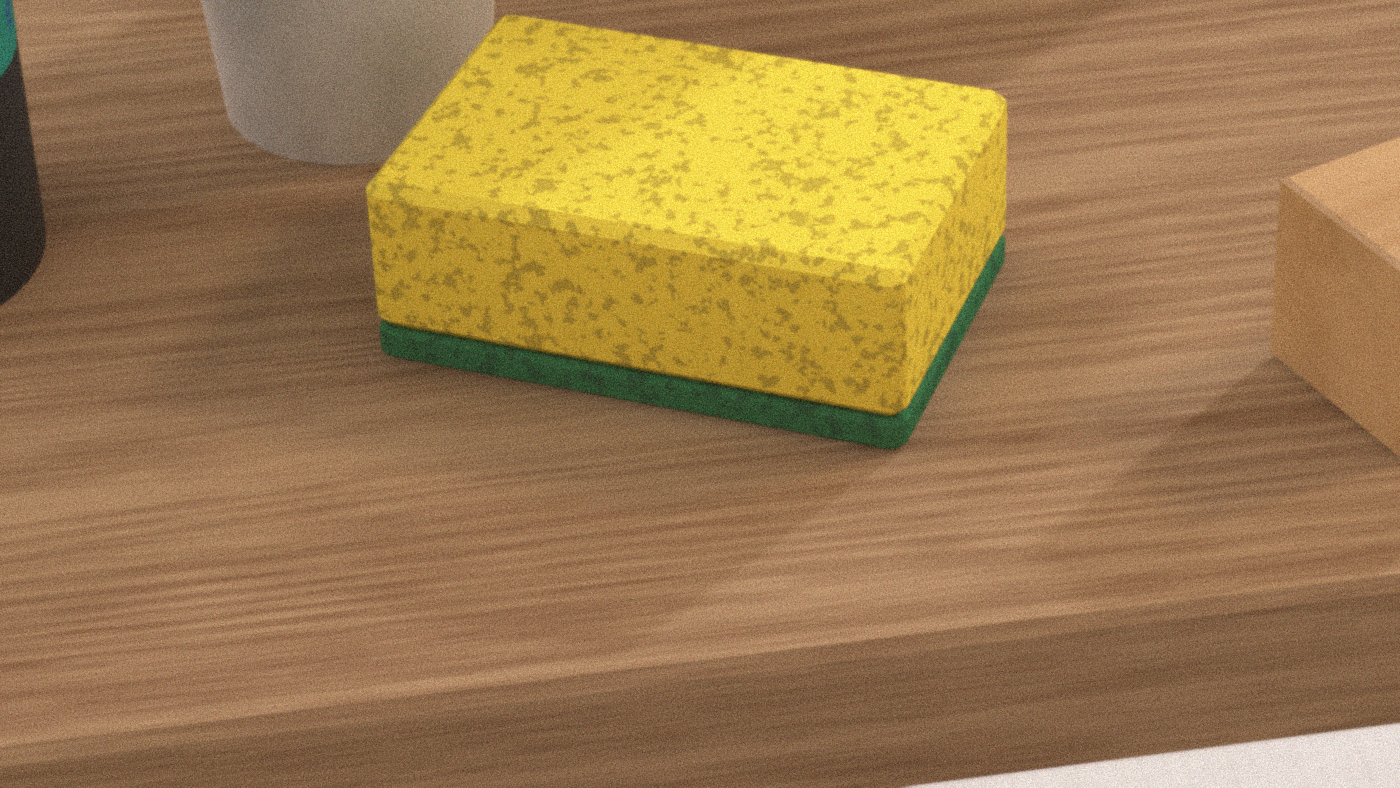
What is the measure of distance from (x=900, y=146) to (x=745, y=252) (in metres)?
0.038

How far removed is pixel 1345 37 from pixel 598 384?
0.565ft

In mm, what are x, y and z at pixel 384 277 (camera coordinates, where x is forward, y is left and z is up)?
(664, 51, 19)

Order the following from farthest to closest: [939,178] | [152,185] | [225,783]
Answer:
[152,185] → [939,178] → [225,783]

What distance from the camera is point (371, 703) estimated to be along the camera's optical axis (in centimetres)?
60.3

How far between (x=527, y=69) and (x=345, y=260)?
4.7 centimetres

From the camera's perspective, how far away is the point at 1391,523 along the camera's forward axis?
63.0 centimetres

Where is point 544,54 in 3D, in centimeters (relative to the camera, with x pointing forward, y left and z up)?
(68.6, 2.6, 5.7)

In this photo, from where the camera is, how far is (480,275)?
0.657 meters

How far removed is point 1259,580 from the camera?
61.9cm

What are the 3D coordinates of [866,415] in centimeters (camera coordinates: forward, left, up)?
(64.7, -2.6, -0.3)

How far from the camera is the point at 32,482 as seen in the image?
0.650m

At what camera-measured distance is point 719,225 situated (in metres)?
0.642

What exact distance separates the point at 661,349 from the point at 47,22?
175 millimetres

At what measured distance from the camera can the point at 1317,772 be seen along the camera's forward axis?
6.314 ft

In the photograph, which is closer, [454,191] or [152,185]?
[454,191]

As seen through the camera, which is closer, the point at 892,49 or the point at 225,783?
the point at 225,783

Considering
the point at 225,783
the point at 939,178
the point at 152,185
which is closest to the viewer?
the point at 225,783

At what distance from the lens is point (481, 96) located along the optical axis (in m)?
0.676

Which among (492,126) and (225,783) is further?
(492,126)

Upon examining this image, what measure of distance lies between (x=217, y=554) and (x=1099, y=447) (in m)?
0.140

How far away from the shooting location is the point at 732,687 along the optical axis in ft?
1.999

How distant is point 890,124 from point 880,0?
10.4 centimetres
